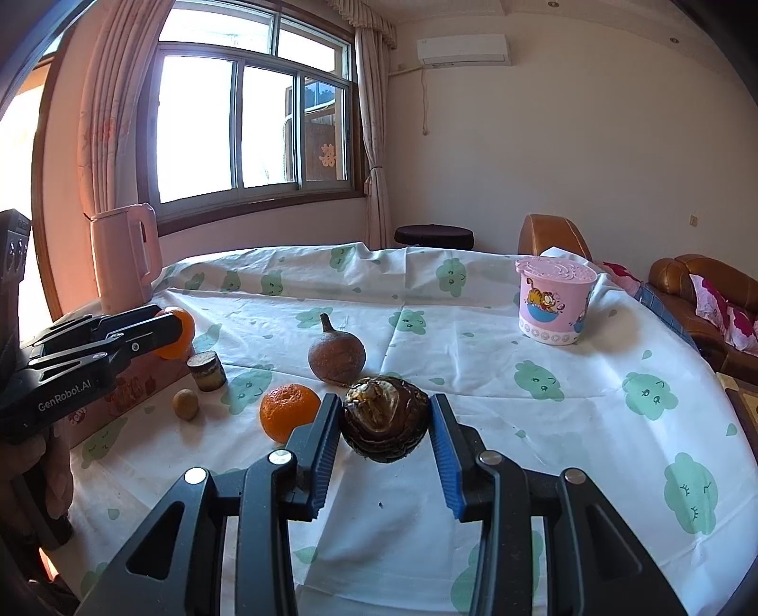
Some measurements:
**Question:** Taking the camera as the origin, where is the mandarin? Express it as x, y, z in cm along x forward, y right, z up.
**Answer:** 17.6, -6.1, -5.5

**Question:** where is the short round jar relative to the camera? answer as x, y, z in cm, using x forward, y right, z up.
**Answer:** 22.9, -16.0, -4.1

